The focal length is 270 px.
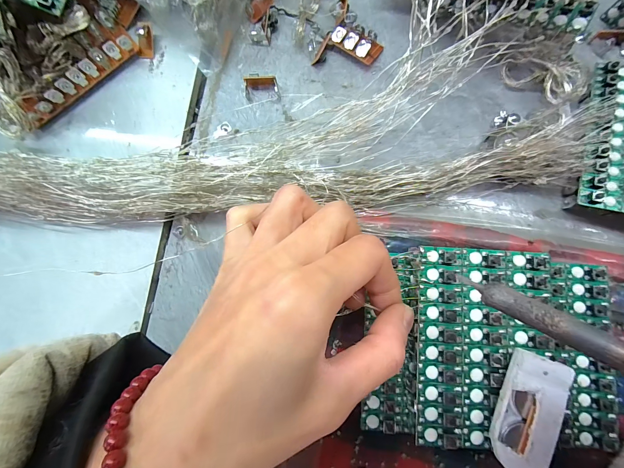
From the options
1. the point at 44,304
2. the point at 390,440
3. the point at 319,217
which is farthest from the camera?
the point at 44,304

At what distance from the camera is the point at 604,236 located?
0.568ft

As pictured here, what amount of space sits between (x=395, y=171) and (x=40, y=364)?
0.649 feet

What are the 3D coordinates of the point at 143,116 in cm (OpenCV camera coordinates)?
(-11.6, -8.1, 18.9)

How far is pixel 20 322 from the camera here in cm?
17.7

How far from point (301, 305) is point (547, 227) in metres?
0.178

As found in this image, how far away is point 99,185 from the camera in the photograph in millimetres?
155

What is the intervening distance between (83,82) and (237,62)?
101mm

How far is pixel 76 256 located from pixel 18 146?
0.090 m

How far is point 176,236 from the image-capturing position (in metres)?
0.181

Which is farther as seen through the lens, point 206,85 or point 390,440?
point 206,85

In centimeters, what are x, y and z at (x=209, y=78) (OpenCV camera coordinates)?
(-7.2, -11.0, 19.5)

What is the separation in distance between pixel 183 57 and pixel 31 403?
20.5 centimetres

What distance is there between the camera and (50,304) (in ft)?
0.586

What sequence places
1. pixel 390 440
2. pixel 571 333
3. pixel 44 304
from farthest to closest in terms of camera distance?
pixel 44 304, pixel 390 440, pixel 571 333

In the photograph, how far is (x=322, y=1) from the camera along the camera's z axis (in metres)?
0.198

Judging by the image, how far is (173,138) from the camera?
186 mm

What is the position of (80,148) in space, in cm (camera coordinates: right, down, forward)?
(-15.8, -5.8, 18.7)

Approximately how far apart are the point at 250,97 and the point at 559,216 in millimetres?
217

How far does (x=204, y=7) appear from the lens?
0.179 meters

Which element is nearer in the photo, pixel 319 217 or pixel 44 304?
pixel 319 217

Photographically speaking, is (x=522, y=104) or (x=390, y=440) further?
(x=522, y=104)

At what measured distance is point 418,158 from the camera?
0.601 ft
